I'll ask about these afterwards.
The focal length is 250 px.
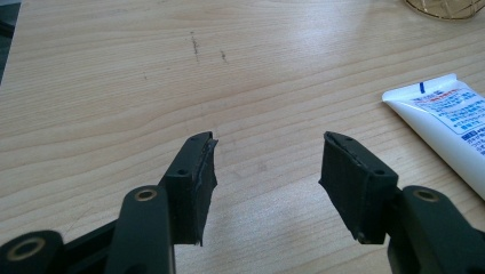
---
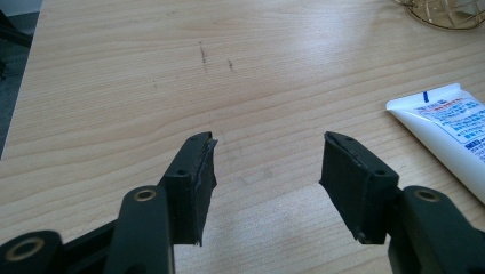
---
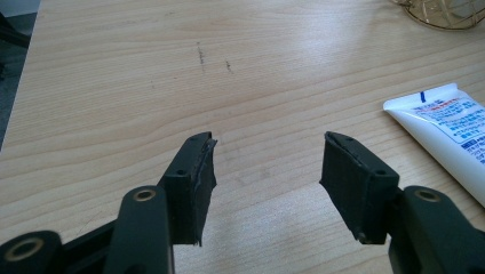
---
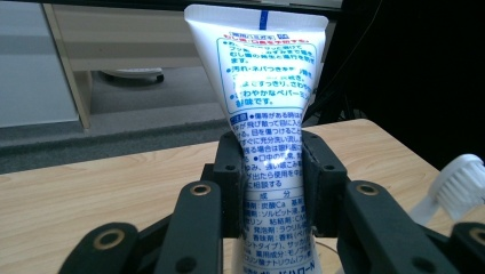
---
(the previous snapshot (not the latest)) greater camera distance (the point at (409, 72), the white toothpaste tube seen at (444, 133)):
the point at (409, 72)
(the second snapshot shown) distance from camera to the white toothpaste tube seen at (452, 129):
0.146 m
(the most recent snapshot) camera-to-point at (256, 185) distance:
0.084 m
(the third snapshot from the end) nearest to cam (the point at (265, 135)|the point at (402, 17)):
the point at (265, 135)
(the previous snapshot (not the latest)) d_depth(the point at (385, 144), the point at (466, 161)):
0.029 m
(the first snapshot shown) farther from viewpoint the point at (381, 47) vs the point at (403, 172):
the point at (381, 47)
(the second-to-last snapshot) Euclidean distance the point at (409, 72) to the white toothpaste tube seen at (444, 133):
0.077 m
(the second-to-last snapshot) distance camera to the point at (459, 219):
0.057 m
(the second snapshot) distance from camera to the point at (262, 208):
0.144 m
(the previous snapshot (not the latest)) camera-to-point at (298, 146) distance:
0.166 m
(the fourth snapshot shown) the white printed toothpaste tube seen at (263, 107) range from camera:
0.087 m
